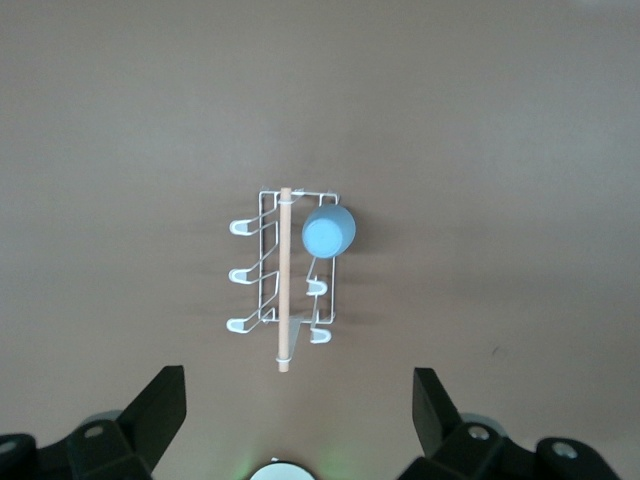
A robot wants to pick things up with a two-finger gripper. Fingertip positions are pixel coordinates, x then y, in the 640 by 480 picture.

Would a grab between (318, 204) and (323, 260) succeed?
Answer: Yes

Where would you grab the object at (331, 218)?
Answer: [[297, 223], [358, 237]]

